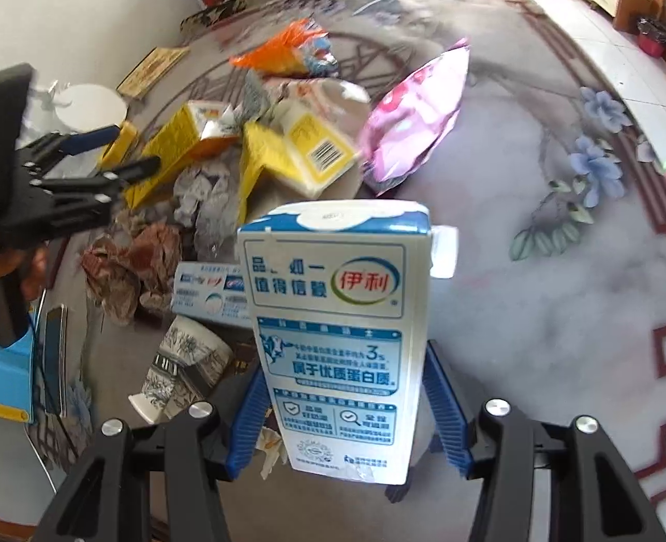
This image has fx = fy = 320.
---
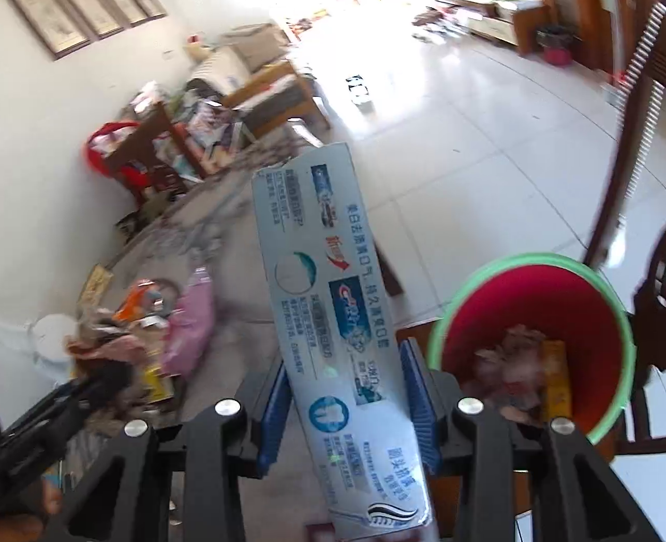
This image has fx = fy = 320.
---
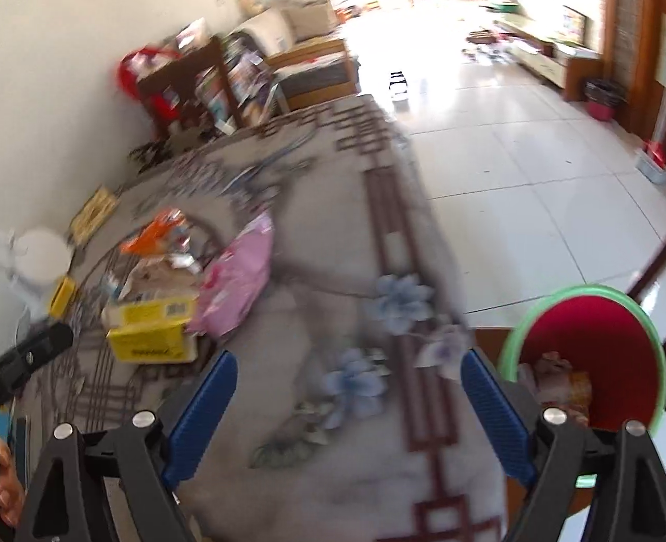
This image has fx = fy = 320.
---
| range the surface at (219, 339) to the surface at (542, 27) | 3.276 m |
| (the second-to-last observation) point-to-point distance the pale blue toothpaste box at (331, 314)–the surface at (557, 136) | 1.650 m |
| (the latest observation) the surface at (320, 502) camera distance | 0.209 m |
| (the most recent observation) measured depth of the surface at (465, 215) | 1.272 m |
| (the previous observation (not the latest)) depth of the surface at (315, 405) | 0.095 m |
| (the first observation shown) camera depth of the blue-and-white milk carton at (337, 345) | 0.085 m |
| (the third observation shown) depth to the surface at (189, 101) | 0.923 m |
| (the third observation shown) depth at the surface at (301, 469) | 0.230 m |
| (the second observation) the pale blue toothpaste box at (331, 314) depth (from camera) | 0.098 m |
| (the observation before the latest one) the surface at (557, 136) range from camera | 1.158 m |
